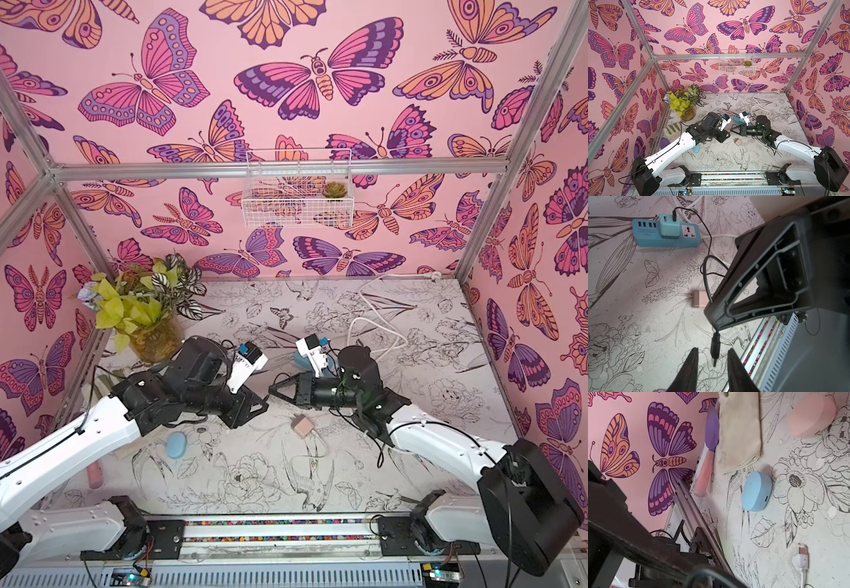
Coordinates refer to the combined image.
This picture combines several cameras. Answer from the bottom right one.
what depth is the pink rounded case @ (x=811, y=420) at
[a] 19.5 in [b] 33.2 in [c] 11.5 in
c
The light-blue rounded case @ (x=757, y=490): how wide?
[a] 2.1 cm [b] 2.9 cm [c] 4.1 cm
c
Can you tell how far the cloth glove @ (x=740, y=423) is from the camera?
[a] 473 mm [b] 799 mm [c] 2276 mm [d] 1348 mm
a
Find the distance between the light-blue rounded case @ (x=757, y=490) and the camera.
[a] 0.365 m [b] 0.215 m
a
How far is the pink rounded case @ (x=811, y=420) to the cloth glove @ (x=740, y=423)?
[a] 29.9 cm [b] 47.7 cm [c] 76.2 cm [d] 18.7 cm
d
